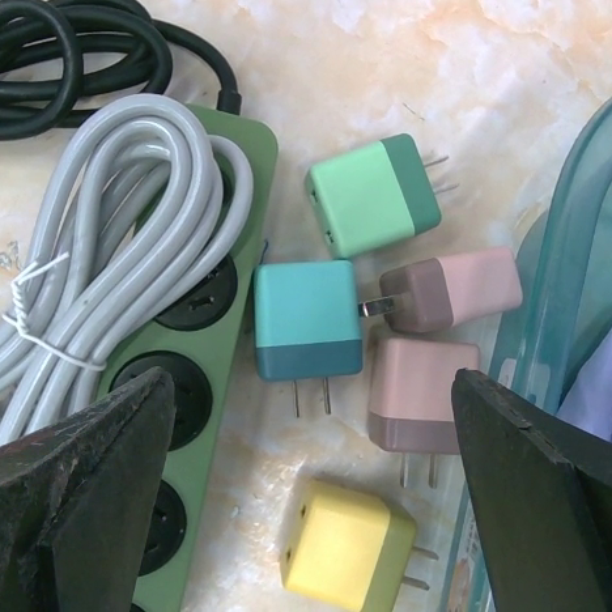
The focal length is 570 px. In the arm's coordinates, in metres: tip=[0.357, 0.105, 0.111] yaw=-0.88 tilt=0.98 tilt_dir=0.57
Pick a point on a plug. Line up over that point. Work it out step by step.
Plug: at (372, 196)
Where the gripper would land: (285, 372)
Gap right in the image ≈ 0.033 m
Gap up in the image ≈ 0.069 m
Image right, in the arm's axes = (cos(yaw), sin(yaw)) = (cos(-0.88), sin(-0.88)) = (0.637, -0.771)
Image up, in the arm's axes = (-sin(yaw), cos(yaw)) = (0.771, 0.637)
Move = gap right × image right + gap up × image up = 0.033 × (0.637, -0.771) + 0.069 × (0.771, 0.637) = (0.074, 0.019) m
New position = tip + move = (0.357, 0.105) + (0.074, 0.019) = (0.431, 0.124) m
Length of the move = √(0.074² + 0.019²) = 0.076 m
Lined up to begin with (within 0.02 m)? 0.076 ≥ 0.02, so no
